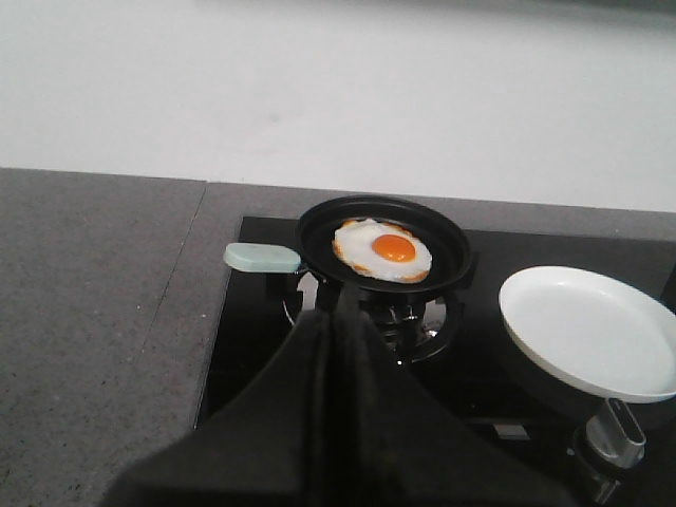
| fried egg in frame | Yes |
| camera depth of the point at [261, 177] (inches) | 29.1 |
| pixel of the shallow black frying pan | [316, 235] |
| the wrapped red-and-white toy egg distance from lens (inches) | Wrapped red-and-white toy egg not found |
| depth reading for the pale green handle (inches) | 15.4 |
| d(the plate at [587, 330], the point at [260, 192]) (inches) | 17.3 |
